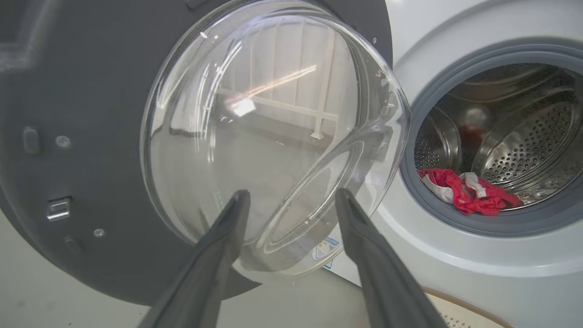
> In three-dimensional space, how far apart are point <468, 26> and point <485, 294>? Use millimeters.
515 millimeters
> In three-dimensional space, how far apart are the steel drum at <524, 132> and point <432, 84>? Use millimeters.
458 millimeters
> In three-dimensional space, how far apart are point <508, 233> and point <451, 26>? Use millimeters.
386 millimeters
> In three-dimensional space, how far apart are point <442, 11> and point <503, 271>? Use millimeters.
489 millimeters
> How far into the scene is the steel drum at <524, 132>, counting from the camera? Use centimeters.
59.6 centimeters
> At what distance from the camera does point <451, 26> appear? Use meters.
0.342 meters
